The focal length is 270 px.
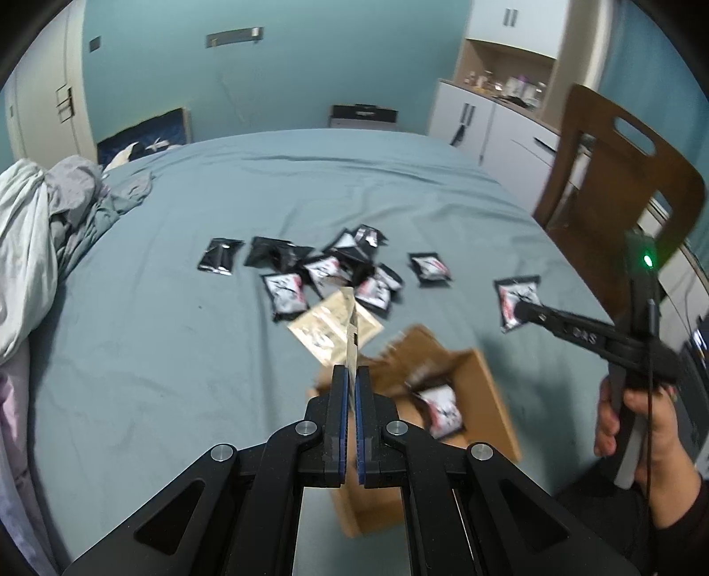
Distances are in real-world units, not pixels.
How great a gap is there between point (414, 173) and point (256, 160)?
417 mm

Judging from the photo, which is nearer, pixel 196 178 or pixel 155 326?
pixel 155 326

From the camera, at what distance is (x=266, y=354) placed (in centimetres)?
30.7

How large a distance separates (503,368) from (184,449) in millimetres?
415

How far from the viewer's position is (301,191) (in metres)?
0.53

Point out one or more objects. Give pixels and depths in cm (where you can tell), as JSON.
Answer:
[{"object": "teal bed sheet", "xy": [155, 354], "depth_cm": 28.0}, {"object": "tan sachet", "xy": [352, 336]}]

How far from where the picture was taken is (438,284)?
415 mm

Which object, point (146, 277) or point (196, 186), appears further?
point (196, 186)

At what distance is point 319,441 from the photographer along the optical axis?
7.5 cm

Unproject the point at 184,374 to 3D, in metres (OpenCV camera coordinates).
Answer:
(-0.199, 0.086, 0.274)

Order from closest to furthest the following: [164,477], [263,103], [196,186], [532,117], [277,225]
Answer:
1. [164,477]
2. [277,225]
3. [196,186]
4. [532,117]
5. [263,103]

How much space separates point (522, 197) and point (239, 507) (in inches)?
60.28

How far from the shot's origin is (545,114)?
2.864 feet

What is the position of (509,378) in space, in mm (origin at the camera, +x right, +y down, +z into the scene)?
(221, 108, 327)

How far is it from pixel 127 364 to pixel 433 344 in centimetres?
37.2

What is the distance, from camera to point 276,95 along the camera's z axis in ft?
4.28

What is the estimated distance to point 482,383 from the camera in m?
0.25

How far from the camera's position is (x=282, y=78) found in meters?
1.22
